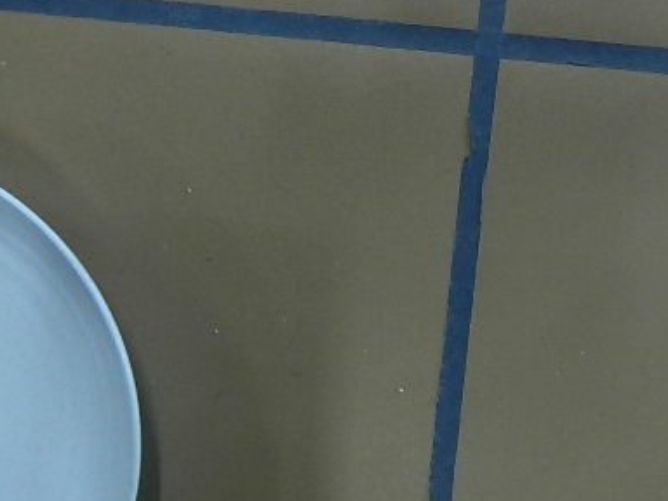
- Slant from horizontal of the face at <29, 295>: 9°
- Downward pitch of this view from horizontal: 83°
